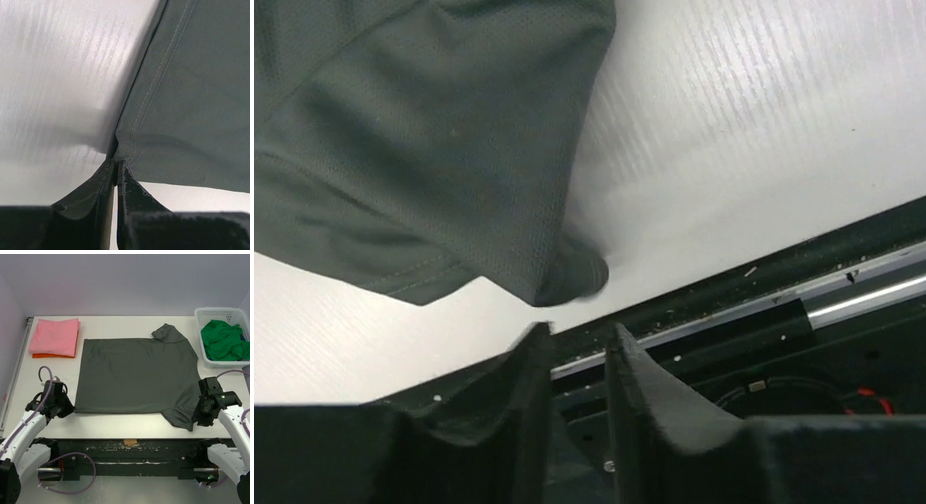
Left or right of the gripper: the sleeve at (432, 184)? Left.
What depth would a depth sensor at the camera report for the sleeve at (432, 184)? About 164mm.
